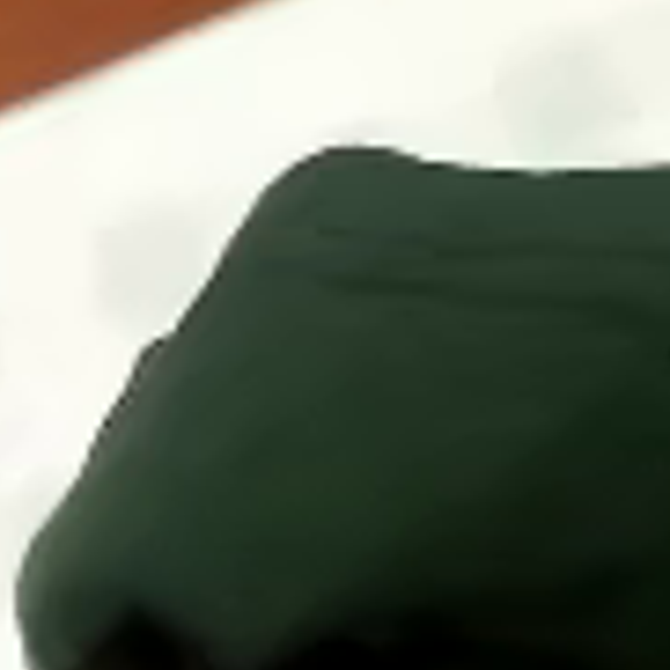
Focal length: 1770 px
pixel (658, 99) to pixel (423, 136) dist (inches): 3.1
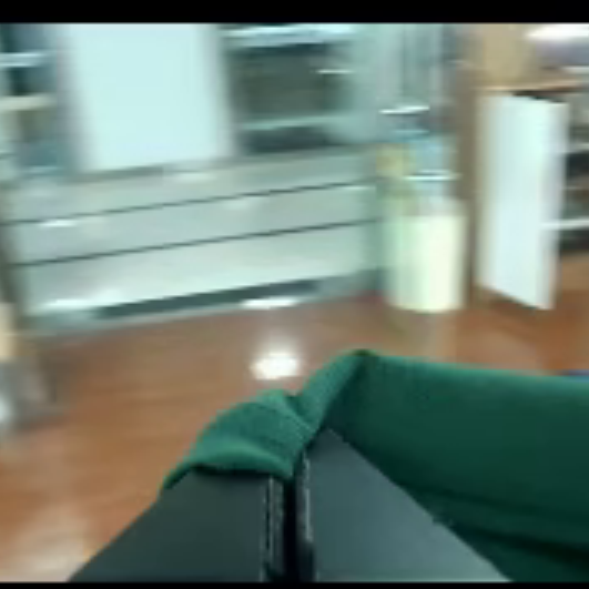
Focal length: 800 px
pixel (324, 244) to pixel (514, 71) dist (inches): 31.4
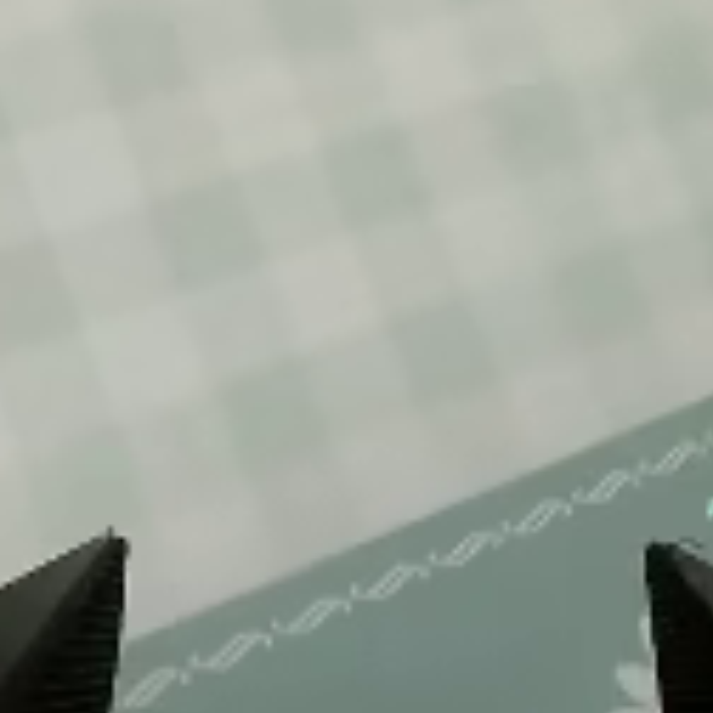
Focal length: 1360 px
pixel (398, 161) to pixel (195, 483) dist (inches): 6.2
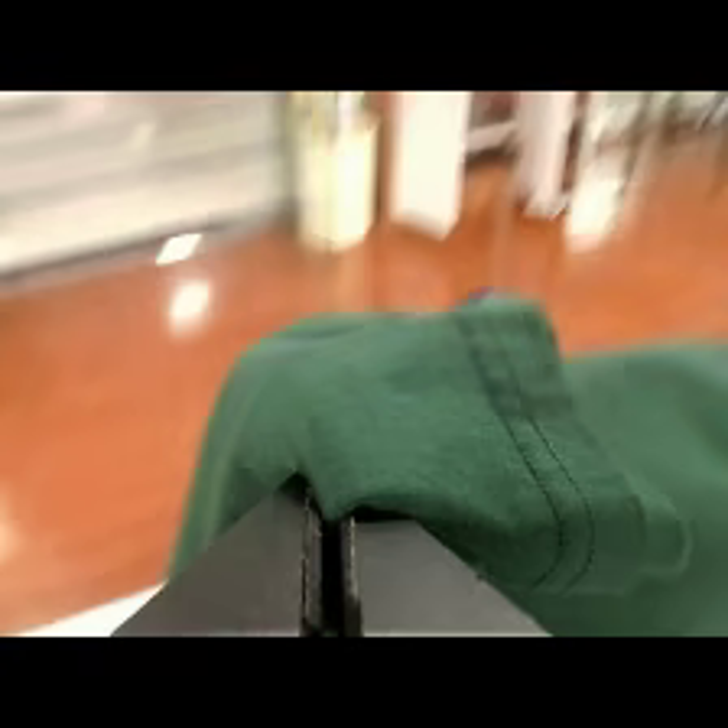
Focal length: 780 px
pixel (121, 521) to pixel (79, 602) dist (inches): 4.7
